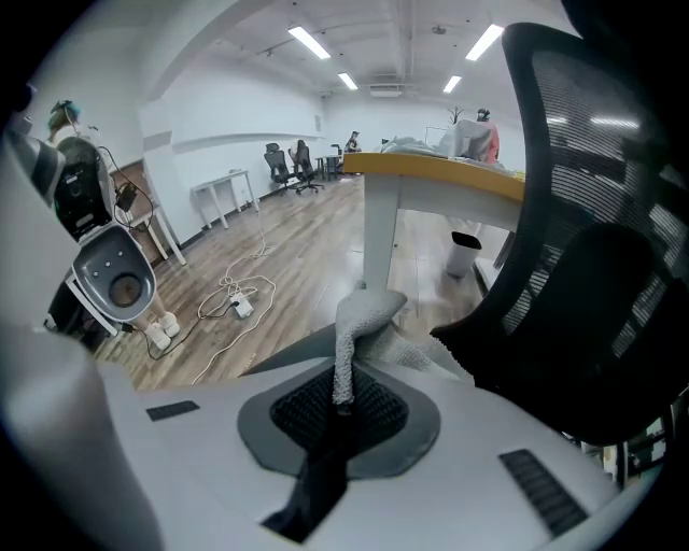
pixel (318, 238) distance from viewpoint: 162.4 cm
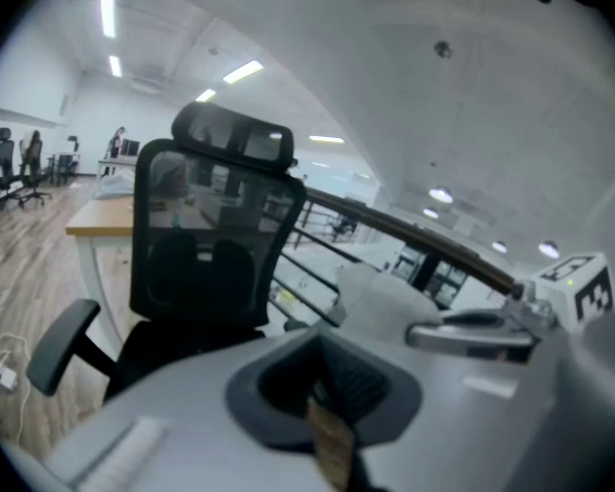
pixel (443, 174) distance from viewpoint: 333.3 cm
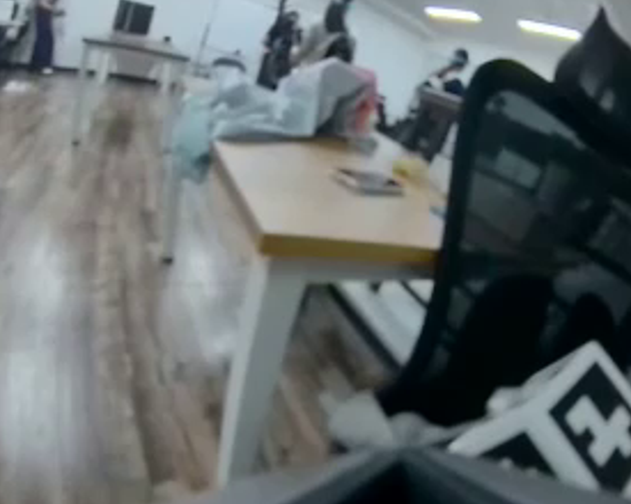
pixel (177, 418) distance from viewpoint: 89.3 cm
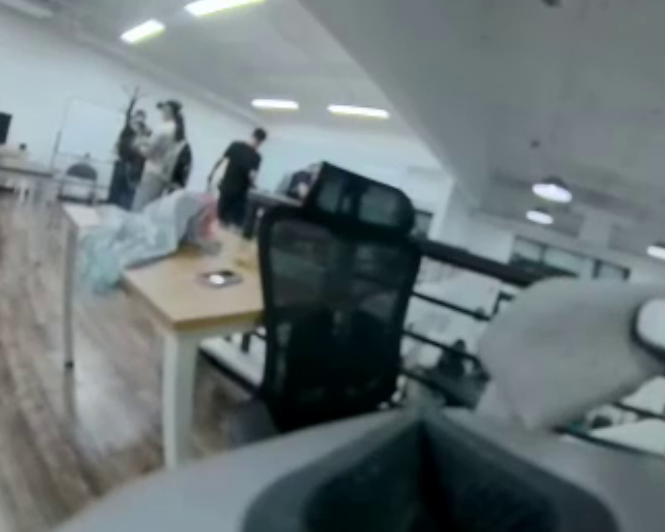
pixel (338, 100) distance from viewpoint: 506.0 cm
